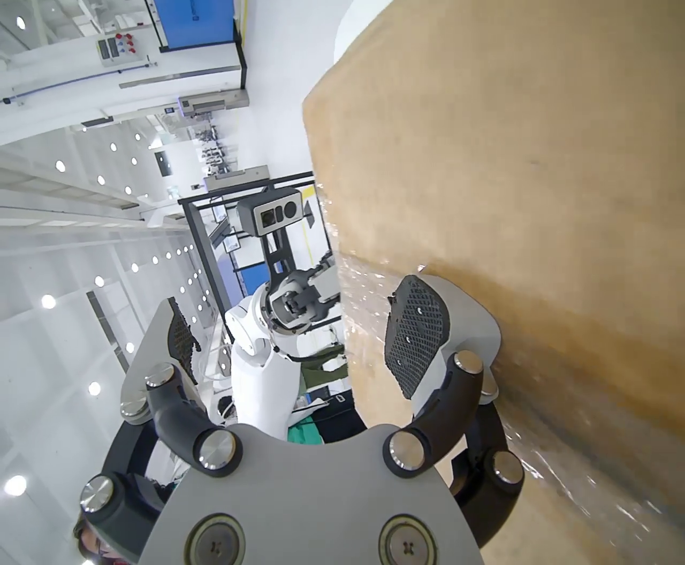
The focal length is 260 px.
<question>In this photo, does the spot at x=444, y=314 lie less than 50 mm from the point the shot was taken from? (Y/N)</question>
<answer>N</answer>
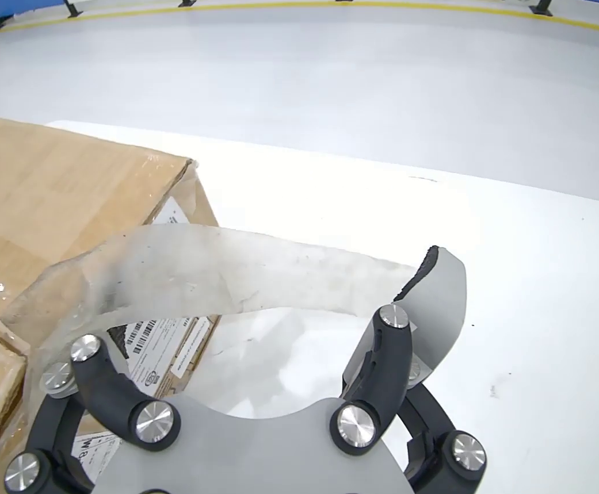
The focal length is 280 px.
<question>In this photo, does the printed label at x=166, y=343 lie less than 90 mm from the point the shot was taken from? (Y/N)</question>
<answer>N</answer>
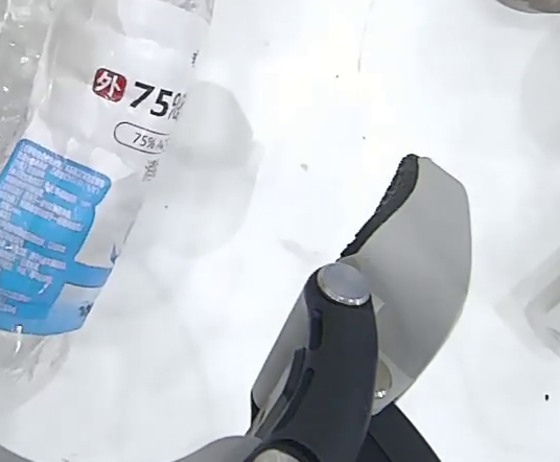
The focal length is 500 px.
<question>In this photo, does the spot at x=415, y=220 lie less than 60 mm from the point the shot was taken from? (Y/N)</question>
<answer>N</answer>
